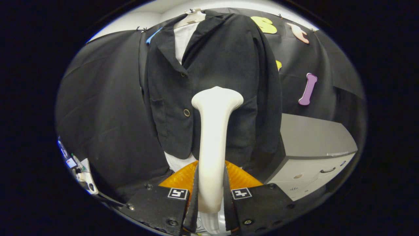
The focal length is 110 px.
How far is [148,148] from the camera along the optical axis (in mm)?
987

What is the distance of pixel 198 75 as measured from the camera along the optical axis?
9.56 inches

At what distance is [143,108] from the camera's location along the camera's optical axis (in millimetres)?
845

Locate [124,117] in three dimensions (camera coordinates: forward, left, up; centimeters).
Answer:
(68.6, 78.3, 1.5)

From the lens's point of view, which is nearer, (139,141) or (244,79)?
(244,79)

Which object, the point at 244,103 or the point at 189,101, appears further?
the point at 189,101

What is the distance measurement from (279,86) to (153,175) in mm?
1645

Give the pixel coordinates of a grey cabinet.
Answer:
[314,147]

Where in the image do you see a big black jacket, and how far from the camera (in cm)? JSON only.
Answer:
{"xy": [215, 82], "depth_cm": 23.4}

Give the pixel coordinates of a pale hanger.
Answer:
(193, 16)

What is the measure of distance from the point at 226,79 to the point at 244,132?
147 millimetres

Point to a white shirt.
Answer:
[184,38]

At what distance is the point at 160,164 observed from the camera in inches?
46.19

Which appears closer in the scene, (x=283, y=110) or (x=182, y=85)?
(x=182, y=85)

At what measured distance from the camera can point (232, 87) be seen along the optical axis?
8.77 inches

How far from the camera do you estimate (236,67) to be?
8.29 inches

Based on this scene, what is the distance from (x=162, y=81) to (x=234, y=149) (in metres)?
0.313

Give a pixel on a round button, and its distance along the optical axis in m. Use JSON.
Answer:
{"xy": [186, 113], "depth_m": 0.265}

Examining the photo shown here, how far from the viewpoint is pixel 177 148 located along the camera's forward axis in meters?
0.303

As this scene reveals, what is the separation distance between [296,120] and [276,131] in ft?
0.567

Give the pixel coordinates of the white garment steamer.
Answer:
[212,144]

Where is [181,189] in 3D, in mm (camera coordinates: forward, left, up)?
(66, 26, -67)

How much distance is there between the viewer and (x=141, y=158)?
2.987 feet
